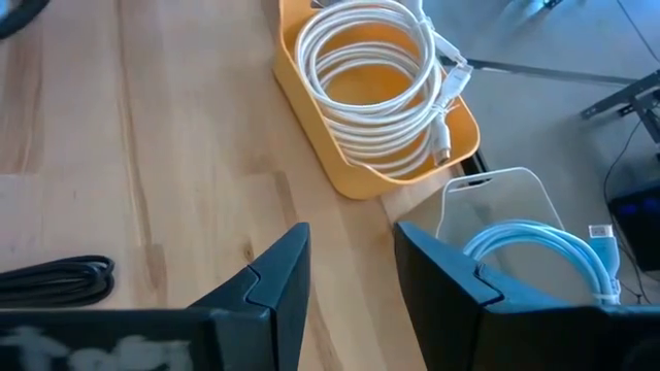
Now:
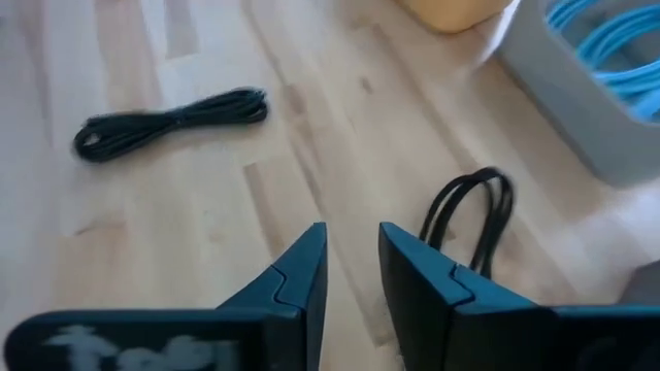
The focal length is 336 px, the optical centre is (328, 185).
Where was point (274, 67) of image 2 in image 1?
[141, 212]
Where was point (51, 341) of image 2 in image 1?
on the gripper
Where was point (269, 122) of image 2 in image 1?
[112, 297]
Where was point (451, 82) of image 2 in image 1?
[340, 261]
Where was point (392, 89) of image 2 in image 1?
hidden
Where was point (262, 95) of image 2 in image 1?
[107, 270]
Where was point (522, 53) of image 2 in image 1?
hidden
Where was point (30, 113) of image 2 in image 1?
out of view
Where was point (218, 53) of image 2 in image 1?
[66, 177]
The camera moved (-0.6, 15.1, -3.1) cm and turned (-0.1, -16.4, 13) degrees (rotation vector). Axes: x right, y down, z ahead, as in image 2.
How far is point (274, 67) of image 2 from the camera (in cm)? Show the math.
Same point in image 1: (141, 212)
Lens distortion: small
Corrected for the turn = (141, 212) rotated by (0.1, 16.4, -13) degrees = (261, 236)
Shift in y = 236 - 67 = 169 px
Pixels from centre = 236 - 185 = 51 px
Depth = (focal length * move down - pixels from centre * move ahead) / shift = (336 * 15.1 - 51 * (-3.1)) / 169 = (5073.6 - (-158.1)) / 169 = 5231.7 / 169 = 31.0 cm
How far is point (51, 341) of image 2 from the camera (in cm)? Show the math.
Same point in image 1: it moves with the camera, so can't triangulate
Depth by eye: about 3.4 cm
